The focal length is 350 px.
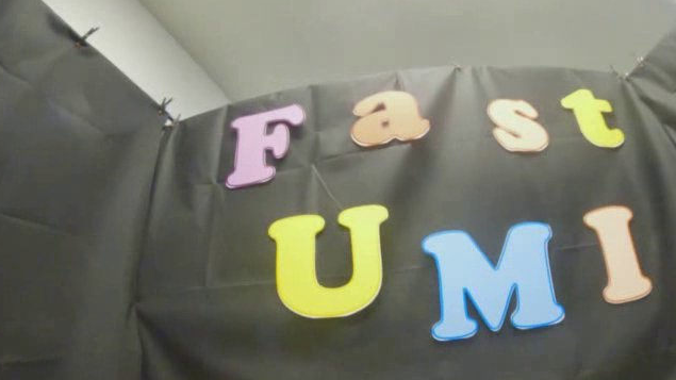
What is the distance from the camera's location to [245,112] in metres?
1.416

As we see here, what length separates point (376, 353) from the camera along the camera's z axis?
0.766 metres

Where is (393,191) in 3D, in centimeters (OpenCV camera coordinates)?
(16.2, 0.1, 99.7)

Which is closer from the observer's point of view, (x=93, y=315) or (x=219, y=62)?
(x=93, y=315)

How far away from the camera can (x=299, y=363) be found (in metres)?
0.794

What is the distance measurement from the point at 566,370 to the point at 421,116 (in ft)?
3.262

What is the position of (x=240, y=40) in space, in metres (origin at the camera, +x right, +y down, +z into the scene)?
(-0.879, -1.587, 2.756)

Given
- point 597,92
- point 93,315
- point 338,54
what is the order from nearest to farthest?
point 93,315, point 597,92, point 338,54

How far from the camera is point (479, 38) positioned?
243.1 cm

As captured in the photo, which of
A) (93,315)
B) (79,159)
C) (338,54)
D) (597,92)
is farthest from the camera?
(338,54)

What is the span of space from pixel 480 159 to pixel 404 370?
74.1 cm

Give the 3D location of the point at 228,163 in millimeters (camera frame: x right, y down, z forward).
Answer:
(-415, -130, 1259)

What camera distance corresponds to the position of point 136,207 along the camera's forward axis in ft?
3.697

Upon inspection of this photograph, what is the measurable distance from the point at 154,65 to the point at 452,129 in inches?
91.97

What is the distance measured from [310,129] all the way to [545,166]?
82.3cm

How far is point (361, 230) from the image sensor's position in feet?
3.091

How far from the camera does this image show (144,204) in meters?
1.173

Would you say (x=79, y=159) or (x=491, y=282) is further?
(x=79, y=159)

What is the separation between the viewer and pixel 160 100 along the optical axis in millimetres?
1588

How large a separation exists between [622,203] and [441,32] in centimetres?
228.0

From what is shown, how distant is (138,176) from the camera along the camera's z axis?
1203mm

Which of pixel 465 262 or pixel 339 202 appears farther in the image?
pixel 339 202

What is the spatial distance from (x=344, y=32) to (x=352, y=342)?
273.4 centimetres
